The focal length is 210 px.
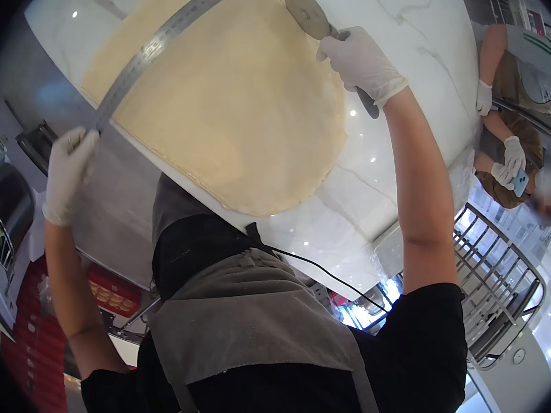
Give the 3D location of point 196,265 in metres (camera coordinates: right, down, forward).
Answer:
(-0.146, 0.109, 0.359)

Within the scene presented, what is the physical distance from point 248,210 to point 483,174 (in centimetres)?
101.3

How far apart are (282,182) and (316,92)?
0.568 feet

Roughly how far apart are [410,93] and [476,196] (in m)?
2.421

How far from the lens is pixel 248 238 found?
16.72 inches

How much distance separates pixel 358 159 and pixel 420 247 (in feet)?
0.796

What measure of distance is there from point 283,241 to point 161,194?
0.355 m

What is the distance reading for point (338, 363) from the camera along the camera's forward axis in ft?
0.505

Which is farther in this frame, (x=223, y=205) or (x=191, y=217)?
(x=191, y=217)

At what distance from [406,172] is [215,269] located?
330mm

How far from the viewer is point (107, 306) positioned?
135.0 centimetres

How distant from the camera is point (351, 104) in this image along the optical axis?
0.338 meters

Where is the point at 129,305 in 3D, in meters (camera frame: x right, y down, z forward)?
(-1.411, 0.948, 1.493)

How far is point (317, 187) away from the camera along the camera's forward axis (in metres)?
0.421

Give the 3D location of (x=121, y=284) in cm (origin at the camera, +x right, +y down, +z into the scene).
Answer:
(-134.4, 67.4, 137.6)

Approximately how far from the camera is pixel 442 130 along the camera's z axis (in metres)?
0.453

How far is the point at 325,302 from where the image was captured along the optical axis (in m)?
2.224

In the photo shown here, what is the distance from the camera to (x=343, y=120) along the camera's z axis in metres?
0.351

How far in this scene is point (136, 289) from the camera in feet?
4.999
